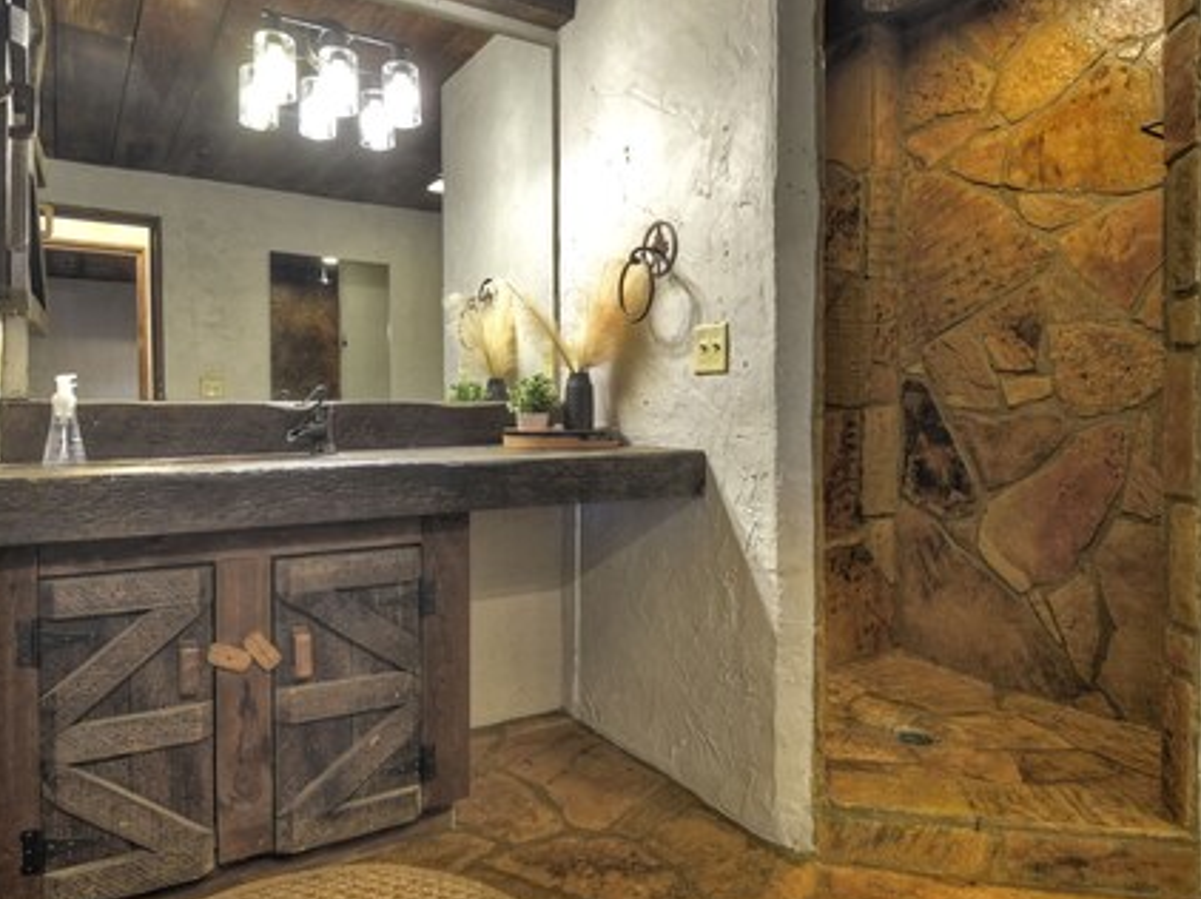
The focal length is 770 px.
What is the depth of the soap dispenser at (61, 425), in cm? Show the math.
Edge pixels: (64, 373), (64, 465)
Physical size ≈ 19.0 cm
Apparent size = 465 - 373 = 92 px
Distance from the camera = focal length * physical size / apparent size = 770 * 19.0 / 92 = 159.0 cm
